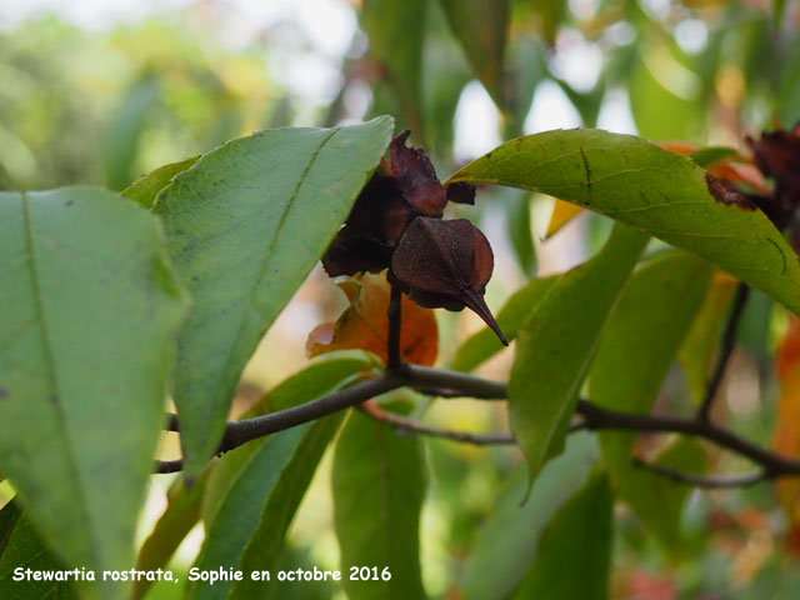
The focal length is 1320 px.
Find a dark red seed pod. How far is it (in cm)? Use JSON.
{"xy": [445, 266], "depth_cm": 16.5}
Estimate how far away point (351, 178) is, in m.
0.154
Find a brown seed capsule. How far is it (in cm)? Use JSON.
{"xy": [389, 210], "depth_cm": 17.0}
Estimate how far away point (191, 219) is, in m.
0.158
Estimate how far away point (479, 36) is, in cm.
28.6
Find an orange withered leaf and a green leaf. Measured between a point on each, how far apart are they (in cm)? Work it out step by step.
Orange withered leaf: at (376, 324), depth ≈ 19.2 cm
Green leaf: at (253, 250), depth ≈ 15.2 cm
Offset in the image plane ≈ 1.6 cm
Depth offset = 19.2 − 15.2 = 4.0 cm
Distance = √(offset in the image plane² + depth offset²) = √(1.6² + 4.0²) = 4.3 cm
